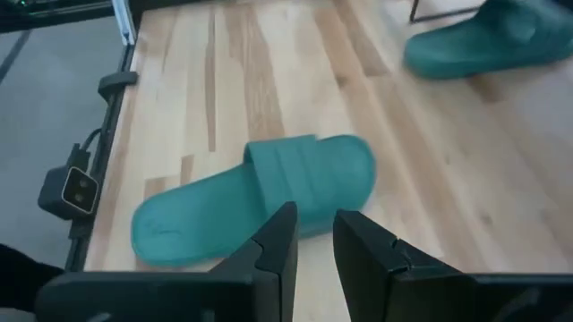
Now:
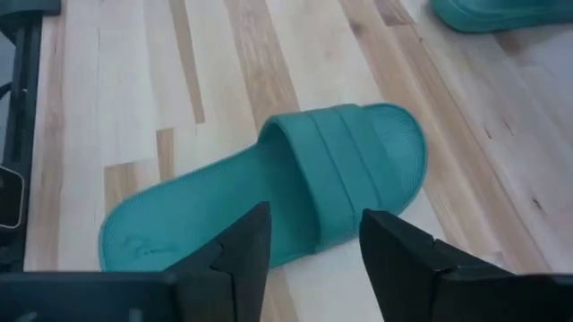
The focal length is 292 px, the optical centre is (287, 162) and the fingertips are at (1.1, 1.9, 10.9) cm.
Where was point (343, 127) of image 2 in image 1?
[296, 151]
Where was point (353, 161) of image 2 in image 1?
[299, 175]
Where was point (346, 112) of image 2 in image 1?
[302, 140]
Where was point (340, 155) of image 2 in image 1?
[290, 170]
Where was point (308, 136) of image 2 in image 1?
[268, 158]
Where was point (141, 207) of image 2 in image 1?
[159, 204]
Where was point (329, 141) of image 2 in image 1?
[283, 161]
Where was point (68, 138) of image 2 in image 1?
[127, 161]
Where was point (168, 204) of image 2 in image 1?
[178, 201]
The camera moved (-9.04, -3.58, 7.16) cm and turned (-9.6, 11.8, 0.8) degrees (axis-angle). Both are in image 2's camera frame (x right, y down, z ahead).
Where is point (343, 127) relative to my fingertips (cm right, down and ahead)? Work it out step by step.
Same point in image 1: (296, 151)
Lens distortion: small
With the camera's turn undone = (296, 151) rotated by (9.6, -11.8, -0.8) degrees = (234, 101)
Shift in x = 234 − 343 = -109 px
Pixels from centre = 234 − 287 = -53 px
Depth = (focal length × move right − pixels from centre × move ahead) ÷ shift = (292 × (-9.04) − (-53) × 7.16) ÷ (-109) = (-2639.68 − (-379.48)) ÷ (-109) = -2260.2 ÷ (-109) = 20.7 cm
Right of the camera = (x − centre x) × depth ÷ focal length = (343 − 287) × 20.7 ÷ 292 = 4.0 cm
Down from the camera = (y − centre y) × depth ÷ focal length = (127 − 162) × 20.7 ÷ 292 = -2.5 cm
Offset = (right, down, depth) − fingertips = (4.0, -2.5, 20.7) − (1.1, 1.9, 10.9) = (2.9, -4.4, 9.8) cm
Would closing now pinch that exact spot? no
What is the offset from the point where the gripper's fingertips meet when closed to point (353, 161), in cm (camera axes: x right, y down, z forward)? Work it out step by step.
Same point in image 1: (299, 175)
Lens distortion: small
With the camera's turn undone = (299, 175) rotated by (9.6, -11.8, -0.8) degrees = (238, 126)
Shift in x = 238 − 353 = -115 px
Pixels from centre = 238 − 287 = -49 px
Depth = (focal length × move right − pixels from centre × move ahead) ÷ shift = (292 × (-9.04) − (-49) × 7.16) ÷ (-115) = (-2639.68 − (-350.84)) ÷ (-115) = -2288.84 ÷ (-115) = 19.9 cm
Right of the camera = (x − centre x) × depth ÷ focal length = (353 − 287) × 19.9 ÷ 292 = 4.5 cm
Down from the camera = (y − centre y) × depth ÷ focal length = (161 − 162) × 19.9 ÷ 292 = -0.1 cm
Offset = (right, down, depth) − fingertips = (4.5, -0.1, 19.9) − (1.1, 1.9, 10.9) = (3.4, -2.0, 9.0) cm
Would closing now pinch that exact spot? no
